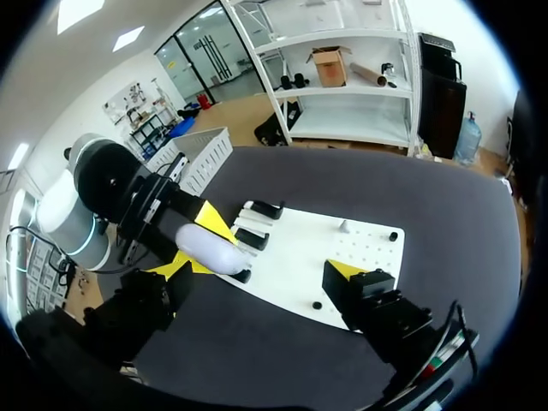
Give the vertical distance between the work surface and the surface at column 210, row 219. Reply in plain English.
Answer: Measured up from the work surface, the surface at column 210, row 219 is at 161 mm.
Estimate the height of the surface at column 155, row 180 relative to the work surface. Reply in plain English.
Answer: Relative to the work surface, the height of the surface at column 155, row 180 is 198 mm.
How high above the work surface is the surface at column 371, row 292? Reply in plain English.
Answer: Relative to the work surface, the height of the surface at column 371, row 292 is 176 mm.
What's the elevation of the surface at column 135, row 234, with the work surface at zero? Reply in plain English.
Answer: The surface at column 135, row 234 is 181 mm above the work surface.
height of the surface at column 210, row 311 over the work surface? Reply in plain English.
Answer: Measured up from the work surface, the surface at column 210, row 311 is at 0 mm.
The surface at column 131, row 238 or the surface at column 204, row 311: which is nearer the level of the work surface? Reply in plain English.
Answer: The one that's lower is the surface at column 204, row 311.
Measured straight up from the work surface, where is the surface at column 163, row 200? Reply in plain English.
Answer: Measured up from the work surface, the surface at column 163, row 200 is at 179 mm.
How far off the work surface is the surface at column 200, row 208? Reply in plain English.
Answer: The surface at column 200, row 208 is 171 mm above the work surface.
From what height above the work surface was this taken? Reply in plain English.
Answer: The lens's height over the work surface is 259 mm.
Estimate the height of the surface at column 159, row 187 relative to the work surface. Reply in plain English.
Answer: The surface at column 159, row 187 is 191 mm above the work surface.
